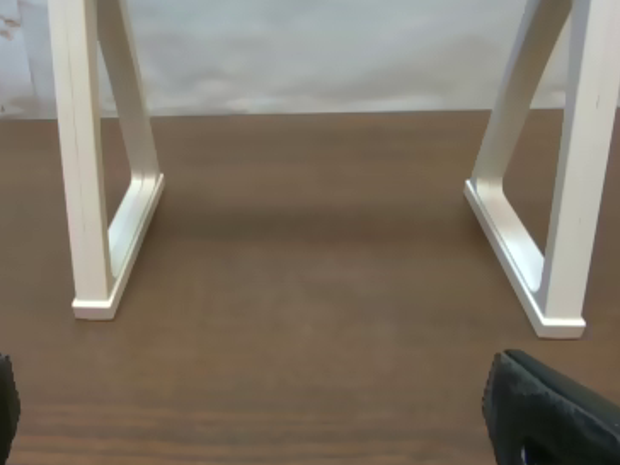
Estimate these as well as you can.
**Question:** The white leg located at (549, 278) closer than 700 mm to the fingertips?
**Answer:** Yes.

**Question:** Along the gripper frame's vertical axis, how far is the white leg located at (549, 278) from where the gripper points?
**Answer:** Down by 125 mm.

